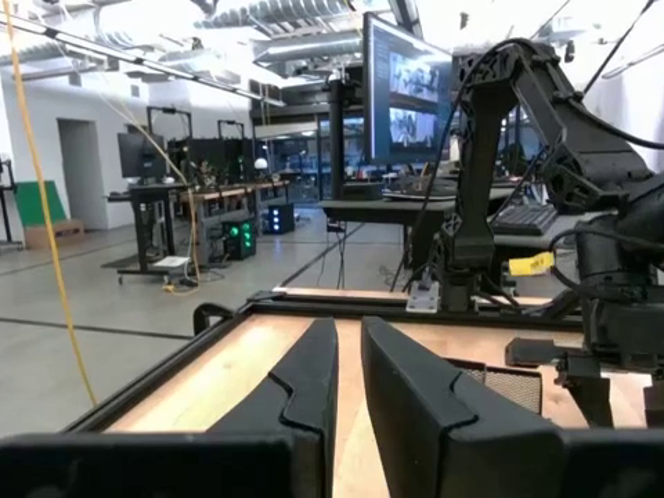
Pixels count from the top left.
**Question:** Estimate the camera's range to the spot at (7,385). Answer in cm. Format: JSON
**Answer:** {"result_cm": 227.2}

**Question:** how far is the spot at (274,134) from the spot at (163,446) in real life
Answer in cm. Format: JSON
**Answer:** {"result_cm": 569.1}

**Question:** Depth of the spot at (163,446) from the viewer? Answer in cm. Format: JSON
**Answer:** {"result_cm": 3.4}

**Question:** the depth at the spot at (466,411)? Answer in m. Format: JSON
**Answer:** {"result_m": 0.063}

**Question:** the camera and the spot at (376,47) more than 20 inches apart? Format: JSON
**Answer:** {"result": true}

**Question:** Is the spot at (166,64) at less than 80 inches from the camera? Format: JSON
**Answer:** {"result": false}

